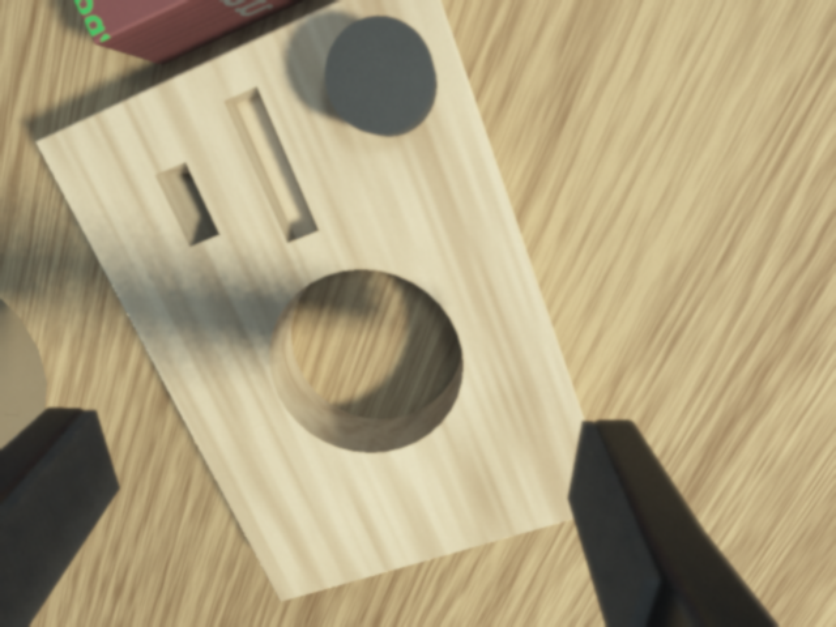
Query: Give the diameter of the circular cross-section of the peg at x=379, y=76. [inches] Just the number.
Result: 0.8
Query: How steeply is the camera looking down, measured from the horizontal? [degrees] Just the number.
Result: 74
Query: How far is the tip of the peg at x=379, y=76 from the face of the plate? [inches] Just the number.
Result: 0.6
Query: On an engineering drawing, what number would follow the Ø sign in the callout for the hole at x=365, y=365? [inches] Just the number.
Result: 1.9
